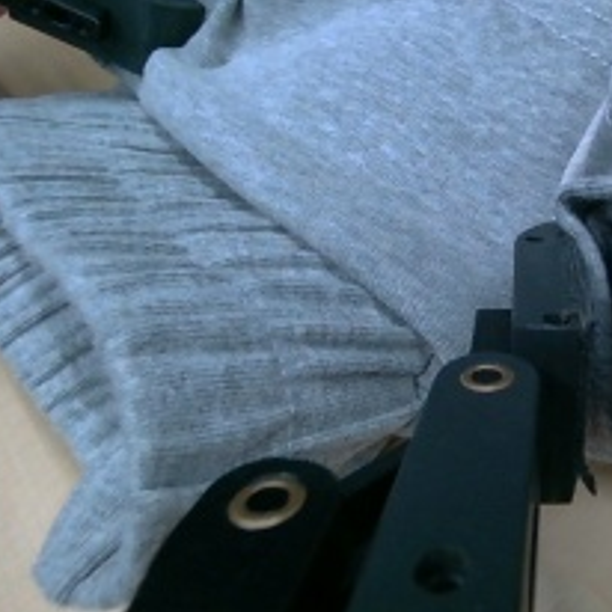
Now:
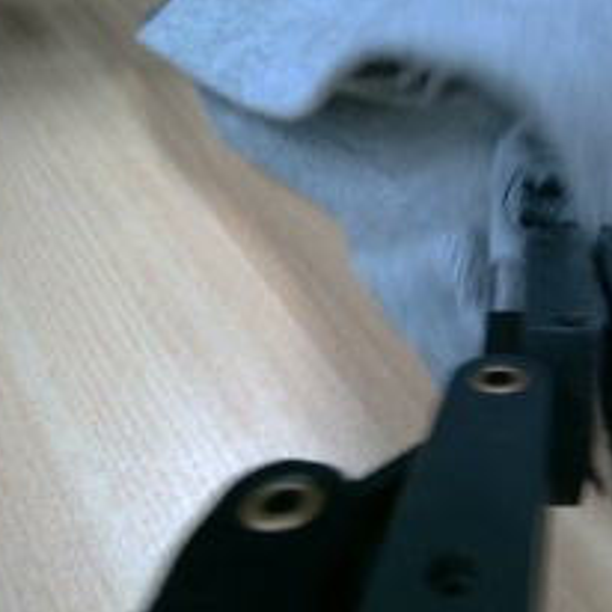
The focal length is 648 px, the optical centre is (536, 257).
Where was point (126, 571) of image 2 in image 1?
out of view
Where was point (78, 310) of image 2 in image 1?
out of view
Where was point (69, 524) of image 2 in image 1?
out of view
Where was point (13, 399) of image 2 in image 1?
out of view
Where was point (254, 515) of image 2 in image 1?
on the gripper
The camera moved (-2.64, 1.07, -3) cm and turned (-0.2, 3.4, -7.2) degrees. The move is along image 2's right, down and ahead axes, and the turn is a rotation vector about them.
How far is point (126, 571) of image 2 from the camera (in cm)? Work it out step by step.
Same point in image 1: out of view, so can't triangulate
Depth by eye ~ 13.3 cm
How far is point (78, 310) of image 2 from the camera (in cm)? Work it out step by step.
Same point in image 1: out of view, so can't triangulate
Depth by eye ~ 16.9 cm
